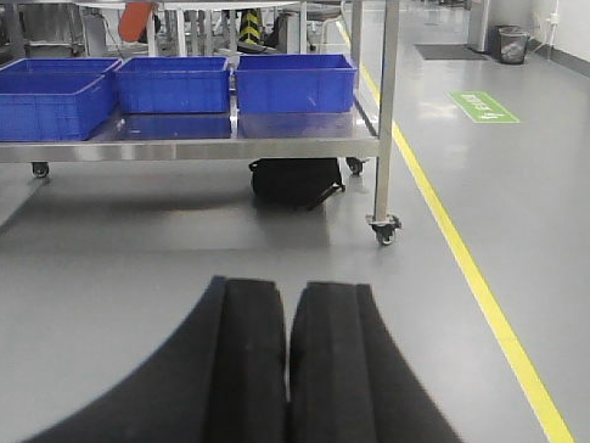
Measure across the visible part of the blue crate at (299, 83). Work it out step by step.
Actual size ≈ 43.5 cm
Edge pixels: (236, 83), (353, 83)
Size in the image = 353 - 236 = 117 px
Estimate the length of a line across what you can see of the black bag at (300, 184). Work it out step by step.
Actual size ≈ 36.8 cm
Edge pixels: (252, 184), (342, 184)
Size in the image = 342 - 252 = 90 px
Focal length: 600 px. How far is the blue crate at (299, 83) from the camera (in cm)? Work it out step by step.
Depth = focal length · actual size / size in the image = 600 · 43.5 / 117 = 223.1 cm
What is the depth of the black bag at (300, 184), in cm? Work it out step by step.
Depth = focal length · actual size / size in the image = 600 · 36.8 / 90 = 245.3 cm
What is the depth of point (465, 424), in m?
1.309
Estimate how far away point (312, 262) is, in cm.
194.5
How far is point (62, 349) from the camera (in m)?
1.564
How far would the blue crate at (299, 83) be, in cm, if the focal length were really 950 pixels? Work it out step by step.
Depth = focal length · actual size / size in the image = 950 · 43.5 / 117 = 353.2 cm
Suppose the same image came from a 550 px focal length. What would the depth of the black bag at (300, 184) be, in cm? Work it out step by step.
Depth = focal length · actual size / size in the image = 550 · 36.8 / 90 = 224.9 cm
